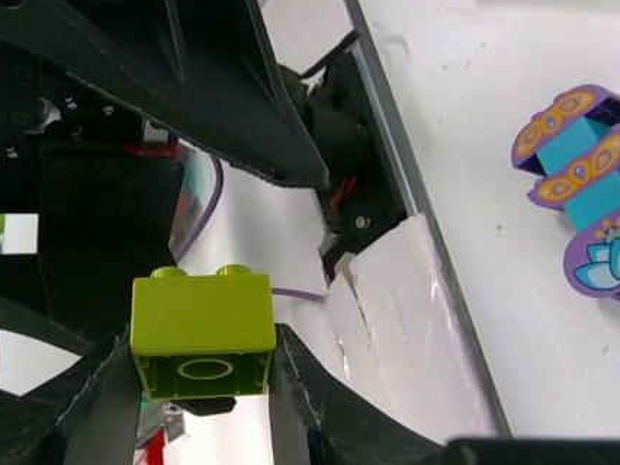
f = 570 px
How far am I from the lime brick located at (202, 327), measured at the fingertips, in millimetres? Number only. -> 23
